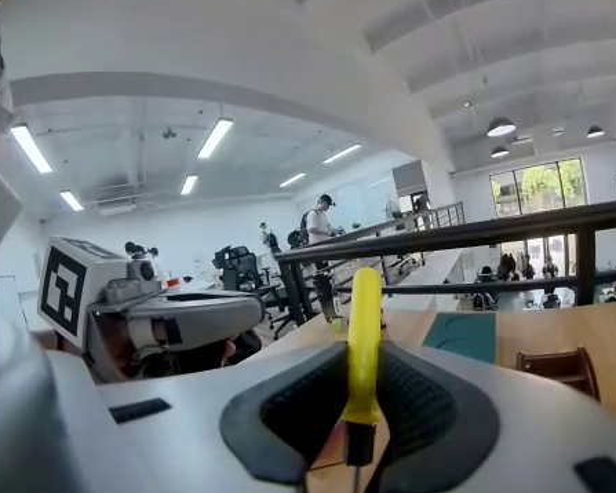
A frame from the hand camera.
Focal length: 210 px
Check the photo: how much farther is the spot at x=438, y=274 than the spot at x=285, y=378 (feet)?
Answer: 9.1
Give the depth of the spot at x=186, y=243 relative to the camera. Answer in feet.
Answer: 18.9
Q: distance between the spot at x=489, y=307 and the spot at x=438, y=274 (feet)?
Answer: 10.1
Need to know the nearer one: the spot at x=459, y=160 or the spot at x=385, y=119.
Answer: spot at x=385, y=119
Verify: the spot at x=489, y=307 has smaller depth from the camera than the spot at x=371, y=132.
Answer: No
